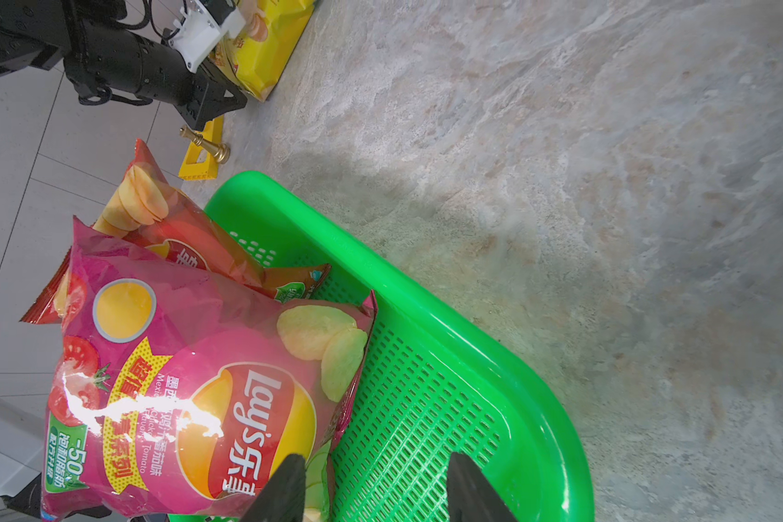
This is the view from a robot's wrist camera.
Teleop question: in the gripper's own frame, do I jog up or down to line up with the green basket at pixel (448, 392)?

Shift down.

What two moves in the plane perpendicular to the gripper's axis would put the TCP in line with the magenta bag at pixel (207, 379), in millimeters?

Move the gripper 109 mm to the left and 47 mm down.

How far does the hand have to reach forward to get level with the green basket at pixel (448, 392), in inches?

Looks like 5.2 in.

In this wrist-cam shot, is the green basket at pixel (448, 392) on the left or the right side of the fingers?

Right!

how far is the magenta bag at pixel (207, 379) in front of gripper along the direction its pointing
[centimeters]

Around 9.0 cm to go.

